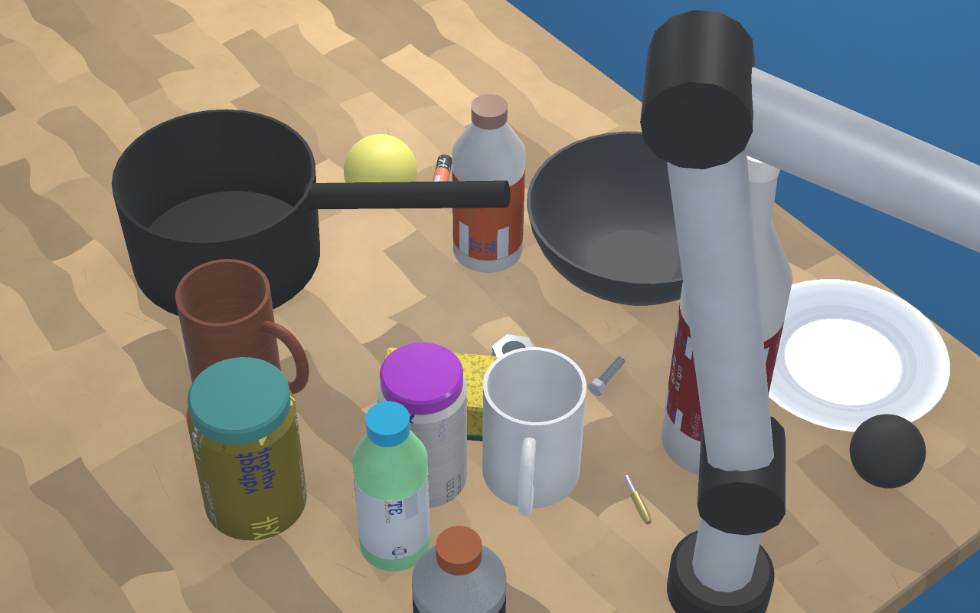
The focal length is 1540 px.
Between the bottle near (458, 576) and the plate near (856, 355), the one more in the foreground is the bottle.
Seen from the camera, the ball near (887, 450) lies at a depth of 1.15 m.
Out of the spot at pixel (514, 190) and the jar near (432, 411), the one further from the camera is the spot at pixel (514, 190).
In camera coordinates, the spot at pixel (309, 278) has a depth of 1.34 m.
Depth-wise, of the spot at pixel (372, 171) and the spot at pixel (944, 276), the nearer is the spot at pixel (372, 171).
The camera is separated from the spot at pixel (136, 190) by 1.35 m.
